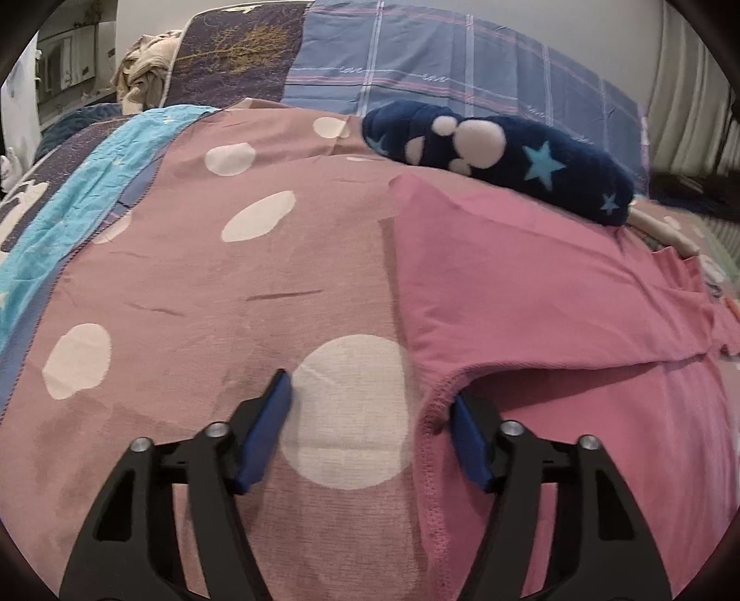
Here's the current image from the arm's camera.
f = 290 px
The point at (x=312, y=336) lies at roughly 5.2 inches from the camera.
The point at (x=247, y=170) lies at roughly 12.5 inches from the camera.
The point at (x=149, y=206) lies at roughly 9.4 inches from the camera.
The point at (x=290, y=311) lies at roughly 5.6 inches from the camera.
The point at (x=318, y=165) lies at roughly 11.7 inches from the camera.
